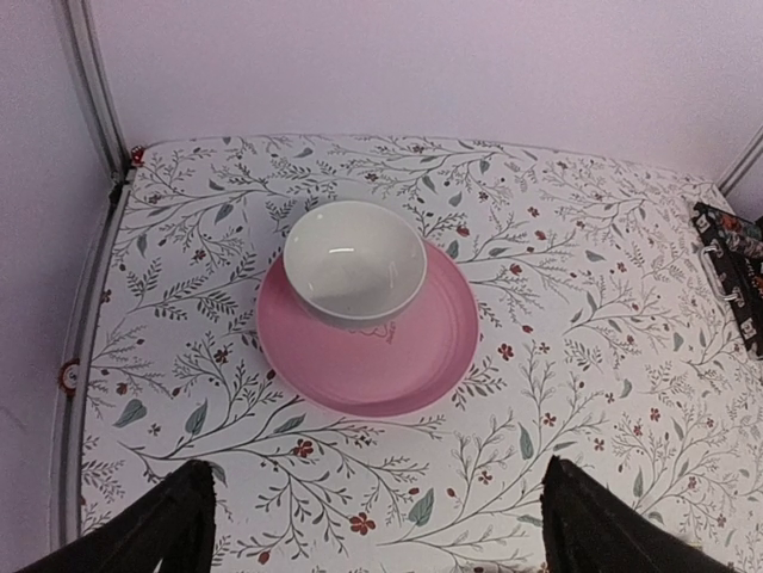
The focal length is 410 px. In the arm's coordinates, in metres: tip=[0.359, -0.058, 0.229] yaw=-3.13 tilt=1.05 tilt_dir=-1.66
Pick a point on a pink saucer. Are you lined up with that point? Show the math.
Pink saucer: pixel (390, 369)
Going straight down, the gripper lands at: (331, 513)
Gap right in the picture ≈ 0.046 m
Gap up in the picture ≈ 0.123 m
Picture right, in the arm's axes = (cos(yaw), sin(yaw)) = (cos(-3.13), sin(-3.13)) = (-1.000, -0.012)
Picture up, in the arm's axes = (-sin(yaw), cos(yaw)) = (0.012, -1.000)
Move = gap right × picture right + gap up × picture up = 0.046 × (-1.000, -0.012) + 0.123 × (0.012, -1.000) = (-0.045, -0.124) m
New position = tip + move = (0.359, -0.058) + (-0.045, -0.124) = (0.314, -0.182) m
Distance to move = √((-0.045)² + (-0.124)²) = 0.132 m
Lined up (within 0.02 m)? 0.132 ≥ 0.02, so no
